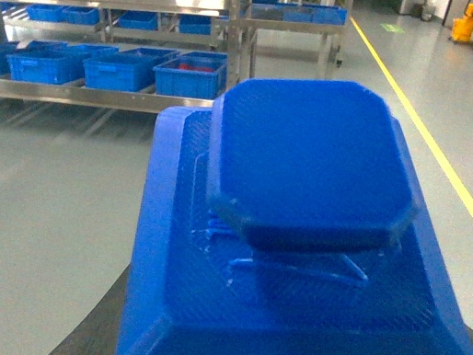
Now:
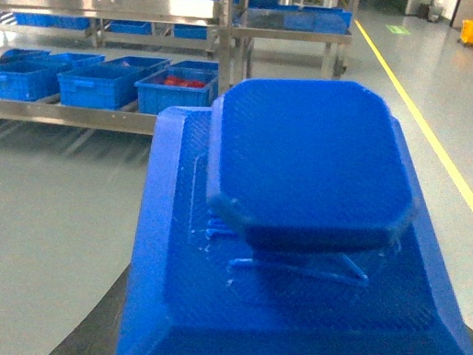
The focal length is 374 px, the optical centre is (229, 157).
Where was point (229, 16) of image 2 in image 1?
[237, 8]
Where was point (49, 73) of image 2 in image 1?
[73, 59]
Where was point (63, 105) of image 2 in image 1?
[87, 87]
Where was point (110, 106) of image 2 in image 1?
[131, 88]
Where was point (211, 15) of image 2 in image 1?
[222, 7]
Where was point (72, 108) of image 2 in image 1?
[96, 90]
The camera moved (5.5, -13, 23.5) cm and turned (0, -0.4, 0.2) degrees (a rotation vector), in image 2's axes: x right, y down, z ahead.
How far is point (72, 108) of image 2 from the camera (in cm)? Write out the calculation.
In image 1: (96, 90)
Lens distortion: small
With the camera's turn undone = (96, 90) rotated by (0, 0.4, -0.2) degrees = (99, 91)
Shift in x = 99 − 72 = 27 px
Pixels from centre = 99 − 229 = -130 px
Depth = (focal length × move right − pixels from centre × move ahead) / shift = (374 × 5.5 − (-130) × 23.5) / 27 = (2057 − (-3055)) / 27 = 5112 / 27 = 189.3 cm
